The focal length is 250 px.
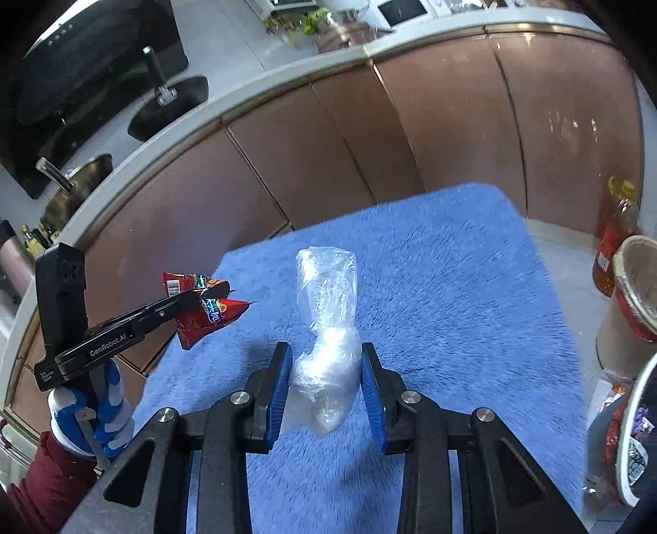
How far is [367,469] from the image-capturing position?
0.145 metres

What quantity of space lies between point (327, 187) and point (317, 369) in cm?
67.8

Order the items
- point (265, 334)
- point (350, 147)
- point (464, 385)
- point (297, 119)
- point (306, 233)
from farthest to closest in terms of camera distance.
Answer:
point (350, 147) > point (297, 119) > point (306, 233) > point (265, 334) > point (464, 385)

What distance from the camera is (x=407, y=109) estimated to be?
2.339ft

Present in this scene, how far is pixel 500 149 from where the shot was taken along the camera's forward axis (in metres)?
0.571

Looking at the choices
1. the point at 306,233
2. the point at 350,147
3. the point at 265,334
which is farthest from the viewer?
the point at 350,147

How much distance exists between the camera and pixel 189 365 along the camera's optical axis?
34.1 cm

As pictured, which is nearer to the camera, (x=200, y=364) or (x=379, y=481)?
(x=379, y=481)

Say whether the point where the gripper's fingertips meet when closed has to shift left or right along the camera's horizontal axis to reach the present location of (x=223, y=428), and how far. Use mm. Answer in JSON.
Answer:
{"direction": "left", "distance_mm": 30}

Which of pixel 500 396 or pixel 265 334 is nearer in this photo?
pixel 500 396

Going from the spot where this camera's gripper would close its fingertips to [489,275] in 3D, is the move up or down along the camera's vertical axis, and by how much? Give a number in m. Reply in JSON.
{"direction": "up", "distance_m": 0.046}

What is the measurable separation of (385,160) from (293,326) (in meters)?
0.758

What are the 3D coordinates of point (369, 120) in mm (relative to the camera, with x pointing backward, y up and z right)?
(-715, 559, 154)

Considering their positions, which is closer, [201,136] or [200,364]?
[200,364]

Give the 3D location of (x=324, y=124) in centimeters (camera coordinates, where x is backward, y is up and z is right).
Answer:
(-63.2, 47.4, 0.1)

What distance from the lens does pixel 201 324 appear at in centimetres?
22.6

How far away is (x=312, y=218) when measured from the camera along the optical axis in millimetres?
709

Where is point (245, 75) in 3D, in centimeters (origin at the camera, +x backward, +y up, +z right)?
(-86.1, 102.2, -38.3)

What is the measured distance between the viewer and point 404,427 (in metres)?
0.067

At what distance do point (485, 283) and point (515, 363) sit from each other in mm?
85

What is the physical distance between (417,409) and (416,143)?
0.998 m

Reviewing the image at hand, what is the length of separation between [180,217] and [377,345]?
515 mm

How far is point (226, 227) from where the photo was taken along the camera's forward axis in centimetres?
57.5

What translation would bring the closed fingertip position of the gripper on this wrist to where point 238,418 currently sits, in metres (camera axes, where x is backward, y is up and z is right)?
(0.061, -0.005, -0.028)

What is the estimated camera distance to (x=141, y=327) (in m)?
0.155

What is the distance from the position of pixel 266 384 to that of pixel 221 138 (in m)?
0.603

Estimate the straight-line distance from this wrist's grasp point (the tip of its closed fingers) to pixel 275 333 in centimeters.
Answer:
18.1
